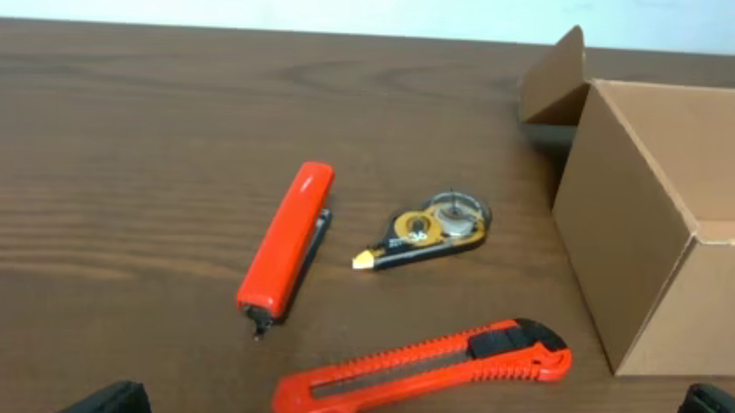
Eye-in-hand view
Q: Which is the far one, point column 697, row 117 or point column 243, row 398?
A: point column 697, row 117
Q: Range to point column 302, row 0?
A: 576 millimeters
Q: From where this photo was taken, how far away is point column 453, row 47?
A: 589 millimeters
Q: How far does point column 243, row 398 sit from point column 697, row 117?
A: 303 millimeters
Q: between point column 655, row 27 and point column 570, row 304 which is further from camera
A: point column 655, row 27
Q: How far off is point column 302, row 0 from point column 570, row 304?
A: 409 millimeters
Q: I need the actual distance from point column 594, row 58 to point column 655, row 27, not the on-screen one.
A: 81 millimeters
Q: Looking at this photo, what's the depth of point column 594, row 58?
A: 591 millimeters
